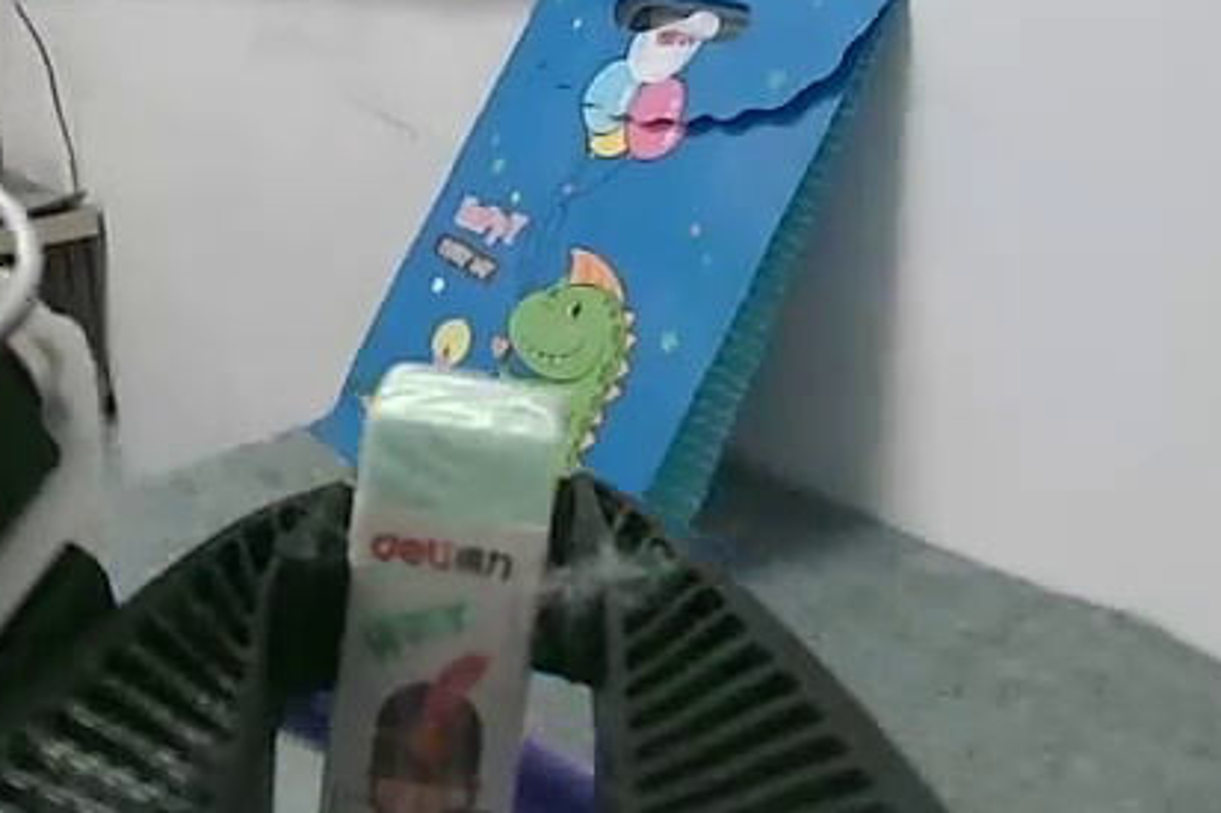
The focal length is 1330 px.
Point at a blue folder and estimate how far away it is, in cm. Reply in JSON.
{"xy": [648, 229], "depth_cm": 52.3}
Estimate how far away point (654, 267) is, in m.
0.514
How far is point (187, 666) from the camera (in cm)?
9.9
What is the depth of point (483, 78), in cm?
69.4
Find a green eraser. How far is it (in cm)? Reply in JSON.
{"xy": [430, 702], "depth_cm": 11.7}
